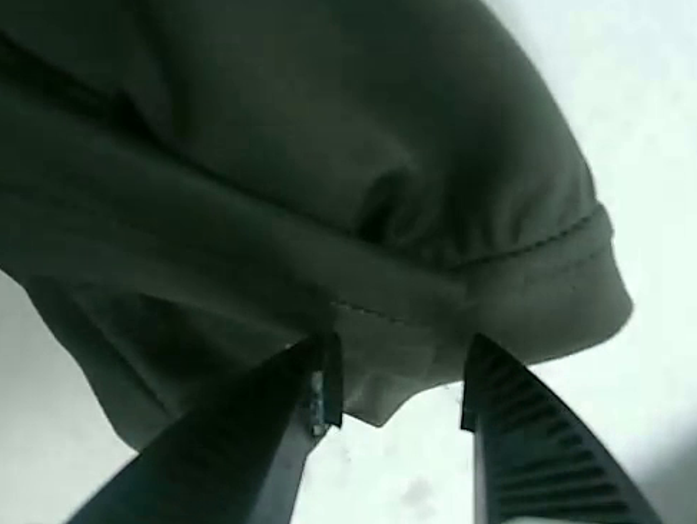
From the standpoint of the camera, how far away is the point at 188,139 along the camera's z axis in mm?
134

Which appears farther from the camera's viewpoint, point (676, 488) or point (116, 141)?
point (676, 488)

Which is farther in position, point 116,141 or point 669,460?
point 669,460

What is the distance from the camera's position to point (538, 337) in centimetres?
14.6

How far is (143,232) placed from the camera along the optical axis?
0.141m

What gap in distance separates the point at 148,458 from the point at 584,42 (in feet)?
0.370

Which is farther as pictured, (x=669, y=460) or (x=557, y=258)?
(x=669, y=460)

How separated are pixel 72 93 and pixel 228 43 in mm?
35

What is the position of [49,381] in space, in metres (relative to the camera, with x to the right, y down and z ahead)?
(-0.074, 0.030, 0.164)

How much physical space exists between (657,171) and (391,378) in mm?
76

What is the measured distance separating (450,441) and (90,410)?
9.2cm

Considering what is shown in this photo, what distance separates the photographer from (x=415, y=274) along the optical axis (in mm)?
140

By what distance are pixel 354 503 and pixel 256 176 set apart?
9.3 cm

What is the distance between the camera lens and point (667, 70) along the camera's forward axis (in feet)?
0.434

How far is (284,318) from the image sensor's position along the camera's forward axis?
0.480ft

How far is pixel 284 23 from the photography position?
0.408 ft

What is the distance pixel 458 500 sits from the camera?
0.566ft

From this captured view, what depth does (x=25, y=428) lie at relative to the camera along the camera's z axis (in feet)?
0.554

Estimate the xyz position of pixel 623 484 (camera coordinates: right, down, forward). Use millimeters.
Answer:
(38, 31, 87)

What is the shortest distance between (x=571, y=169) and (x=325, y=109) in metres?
0.052

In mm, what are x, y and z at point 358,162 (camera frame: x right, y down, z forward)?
(2, -21, 135)
